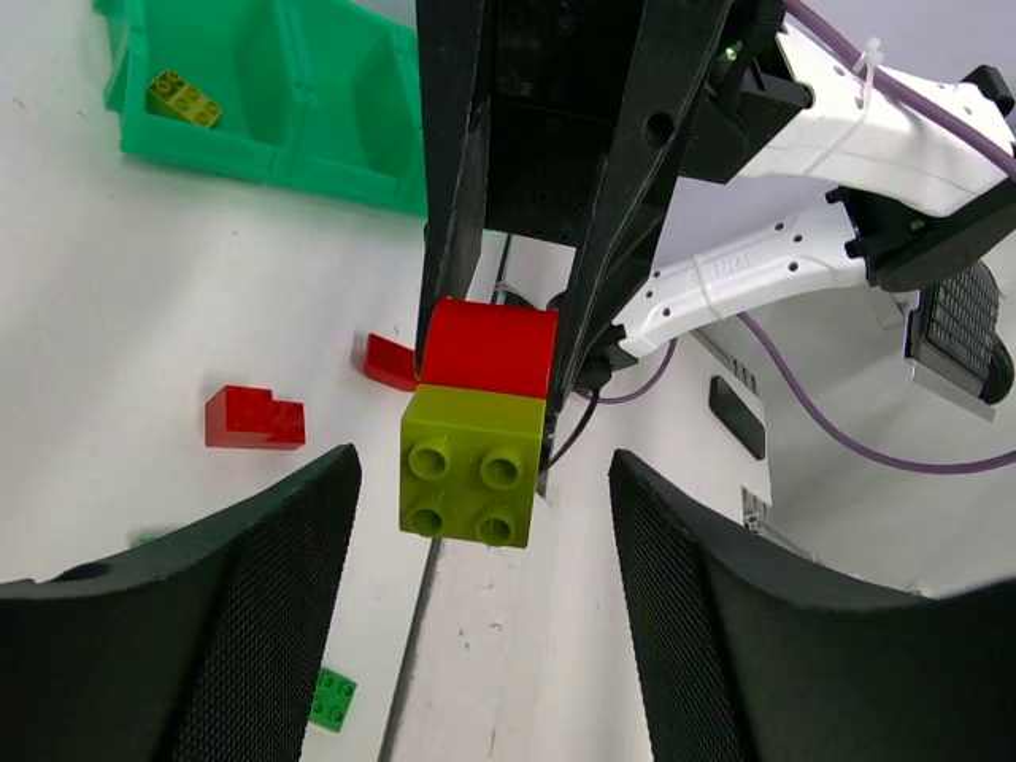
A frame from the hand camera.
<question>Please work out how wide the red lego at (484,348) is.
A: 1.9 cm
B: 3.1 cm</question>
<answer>B</answer>
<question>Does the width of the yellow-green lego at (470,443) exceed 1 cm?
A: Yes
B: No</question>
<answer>A</answer>
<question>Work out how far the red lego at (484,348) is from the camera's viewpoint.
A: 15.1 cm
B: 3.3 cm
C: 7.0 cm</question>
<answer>A</answer>
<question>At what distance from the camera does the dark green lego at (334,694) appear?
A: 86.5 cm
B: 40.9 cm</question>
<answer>B</answer>
